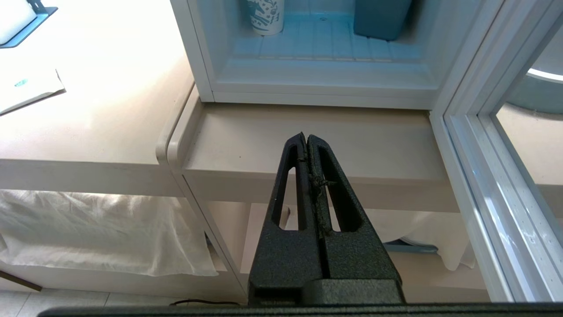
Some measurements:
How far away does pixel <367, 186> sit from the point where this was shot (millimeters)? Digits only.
389

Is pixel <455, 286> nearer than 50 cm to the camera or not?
Nope

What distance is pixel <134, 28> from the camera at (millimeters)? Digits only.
641

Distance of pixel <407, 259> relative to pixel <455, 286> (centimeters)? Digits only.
13.3

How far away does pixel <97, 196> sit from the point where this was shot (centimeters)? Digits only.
74.6

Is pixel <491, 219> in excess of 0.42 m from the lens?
Nope

